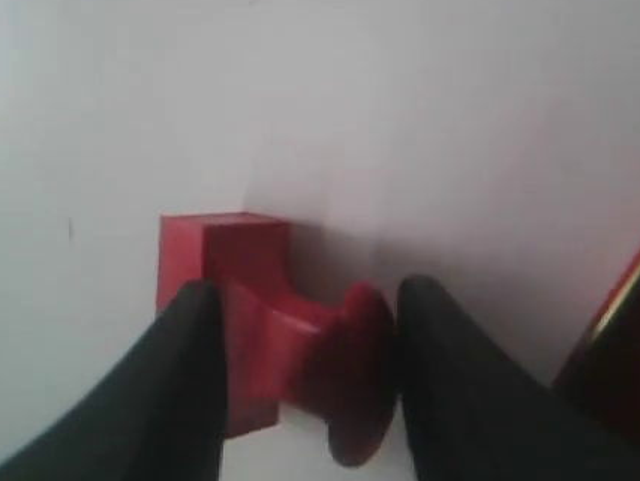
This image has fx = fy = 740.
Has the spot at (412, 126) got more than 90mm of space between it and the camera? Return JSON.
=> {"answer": true}
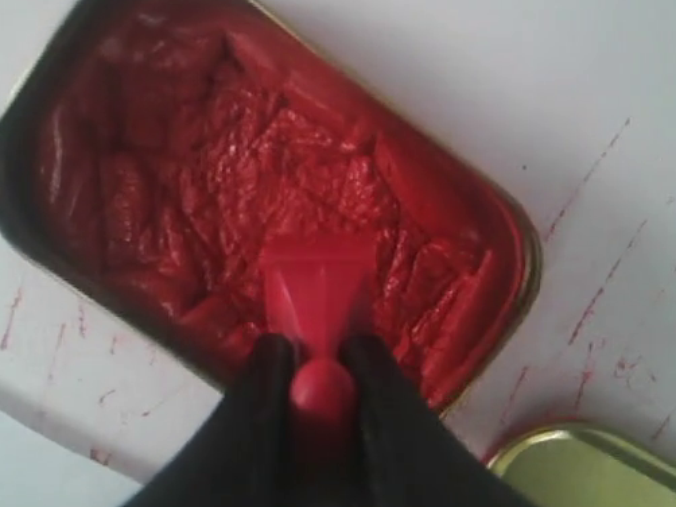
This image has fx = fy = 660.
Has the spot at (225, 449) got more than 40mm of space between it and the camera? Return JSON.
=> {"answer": true}
